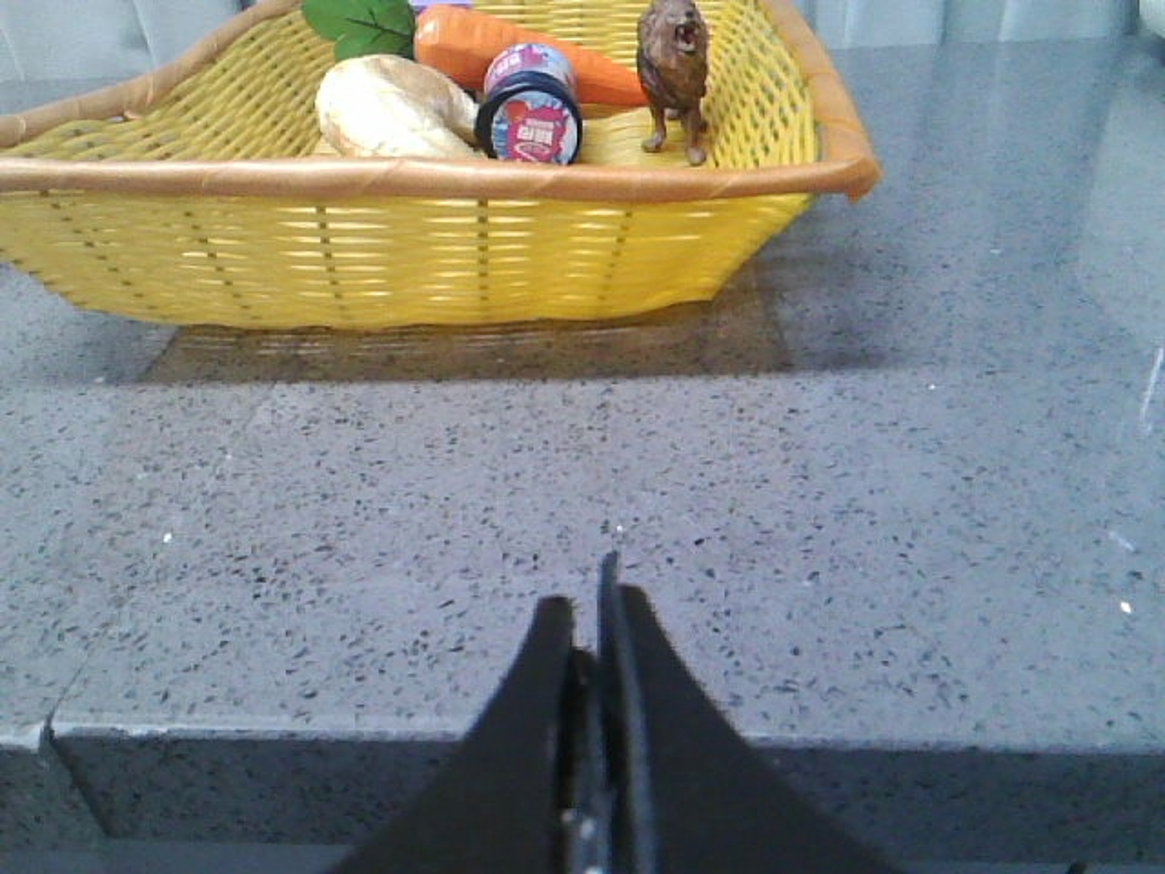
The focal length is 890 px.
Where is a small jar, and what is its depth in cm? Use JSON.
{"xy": [528, 117], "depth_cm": 41.3}
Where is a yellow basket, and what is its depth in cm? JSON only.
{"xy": [168, 195], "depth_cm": 24.9}
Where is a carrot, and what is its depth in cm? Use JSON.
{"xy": [459, 40], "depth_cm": 46.8}
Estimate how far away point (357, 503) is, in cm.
24.0
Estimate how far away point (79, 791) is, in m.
0.19
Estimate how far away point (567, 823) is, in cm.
7.0
